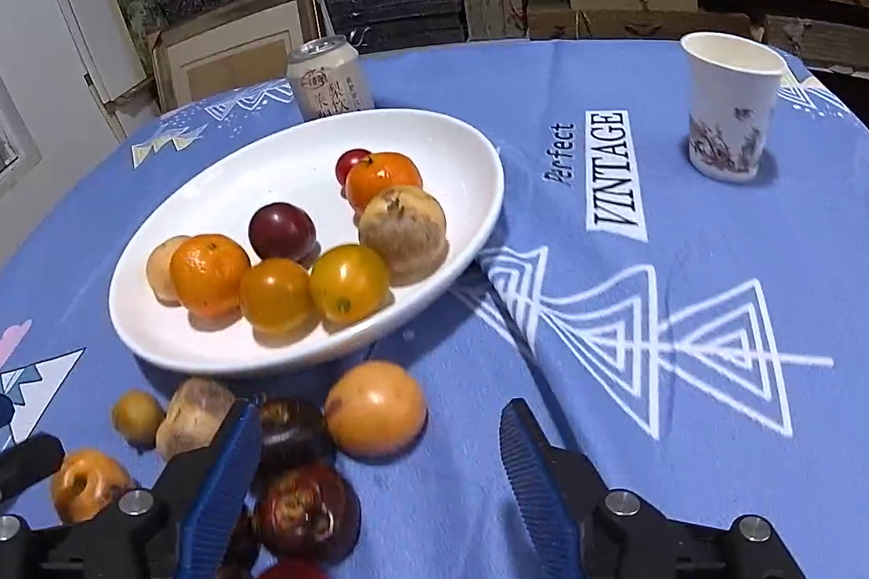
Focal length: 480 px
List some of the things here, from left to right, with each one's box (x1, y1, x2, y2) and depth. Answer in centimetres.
yellow-orange tomato: [49, 448, 136, 524], 17.3 cm
white oval plate: [109, 109, 504, 375], 29.8 cm
small brown fruit: [146, 236, 189, 306], 27.8 cm
round orange fruit: [170, 234, 251, 318], 24.3 cm
dark brown chestnut: [223, 505, 261, 572], 15.6 cm
yellow-orange tomato: [239, 258, 316, 335], 22.4 cm
dark brown chestnut: [255, 465, 360, 563], 15.7 cm
dark brown chestnut: [257, 398, 336, 484], 17.2 cm
yellow-orange tomato: [310, 244, 390, 324], 21.3 cm
yellow-orange tomato: [324, 360, 427, 458], 17.7 cm
yellow-orange tomato: [345, 152, 423, 212], 27.2 cm
small brown fruit: [358, 186, 448, 284], 22.9 cm
white paper cup: [681, 32, 787, 183], 19.9 cm

